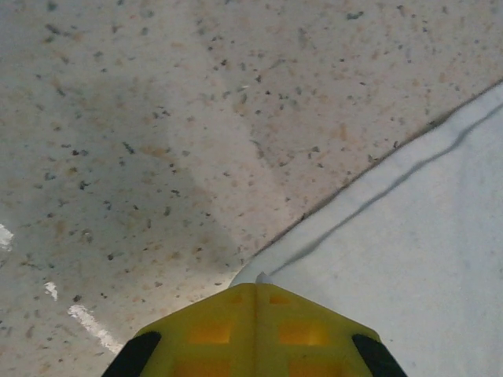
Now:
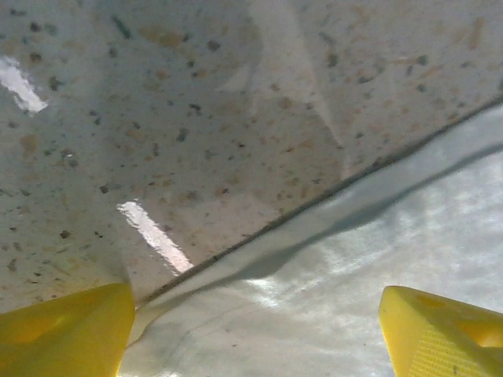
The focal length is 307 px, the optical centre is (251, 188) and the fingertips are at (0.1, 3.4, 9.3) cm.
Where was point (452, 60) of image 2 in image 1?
[334, 147]
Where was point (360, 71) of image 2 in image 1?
[279, 158]
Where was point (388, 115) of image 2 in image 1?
[304, 184]
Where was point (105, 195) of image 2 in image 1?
[111, 262]
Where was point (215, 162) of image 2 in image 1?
[191, 228]
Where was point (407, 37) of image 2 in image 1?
[303, 137]
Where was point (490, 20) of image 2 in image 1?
[349, 123]
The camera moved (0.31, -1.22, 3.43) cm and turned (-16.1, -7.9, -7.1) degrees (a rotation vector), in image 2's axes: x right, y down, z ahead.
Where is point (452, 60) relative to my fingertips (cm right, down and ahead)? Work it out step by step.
Match in image 1: (334, 147)
Lens distortion: small
With the camera's turn undone = (334, 147) rotated by (16.1, 7.9, 7.1) degrees = (401, 64)
Parallax in x = 401 - 452 = -51 px
Pixels from centre = 401 - 251 = 150 px
Depth = (focal length * move right - pixels from centre * move ahead) / parallax = (307 * 0.31 - 150 * 3.43) / (-51) = (95.17 - 514.5) / (-51) = -419.33 / (-51) = 8.2 cm
Right of the camera = (x - centre x) * depth / focal length = (452 - 251) * 8.2 / 307 = 5.4 cm
Down from the camera = (y - centre y) * depth / focal length = (60 - 188) * 8.2 / 307 = -3.4 cm
Offset = (right, down, depth) - fingertips = (5.4, -3.4, 8.2) - (0.1, 3.4, 9.3) = (5.3, -6.8, -1.1) cm
Between the fingers? no
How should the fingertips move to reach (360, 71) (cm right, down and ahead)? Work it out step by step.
Match in image 1: (279, 158)
Lens distortion: small, but the parallax is too slight for a reliable depth
Depth by eye: about 7.5 cm
Right of the camera = (x - centre x) * depth / focal length = (360 - 251) * 7.5 / 307 = 2.7 cm
Down from the camera = (y - centre y) * depth / focal length = (71 - 188) * 7.5 / 307 = -2.9 cm
Offset = (right, down, depth) - fingertips = (2.7, -2.9, 7.5) - (0.1, 3.4, 9.3) = (2.6, -6.3, -1.8) cm
Between the fingers? no
